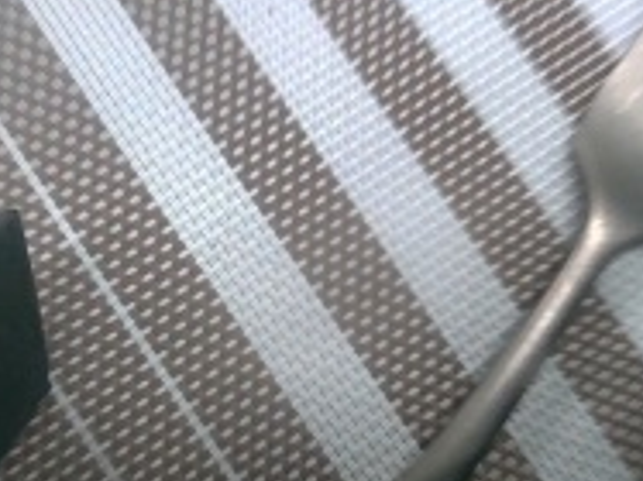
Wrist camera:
| nearer item, the striped placemat seen at (156, 238) vs the surface at (8, 259) | The surface at (8, 259) |
| the surface at (483, 29) z distance from camera | 108 mm |
| depth of the surface at (60, 25) | 105 mm |
| estimated depth of the surface at (146, 111) | 104 mm |
| the surface at (627, 458) range from camera | 99 mm |
| depth to the surface at (204, 87) | 105 mm |
| the surface at (49, 372) depth value | 96 mm |
